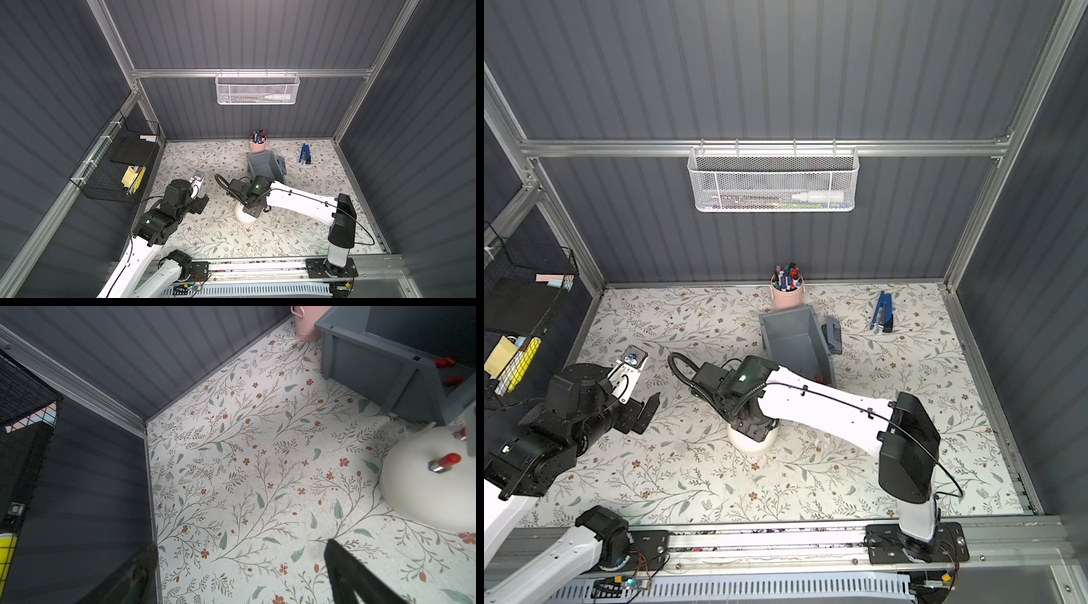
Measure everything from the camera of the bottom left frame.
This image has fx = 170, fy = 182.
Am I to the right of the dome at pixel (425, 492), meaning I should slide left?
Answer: no
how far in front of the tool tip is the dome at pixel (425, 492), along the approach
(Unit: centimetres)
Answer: 8.6 centimetres
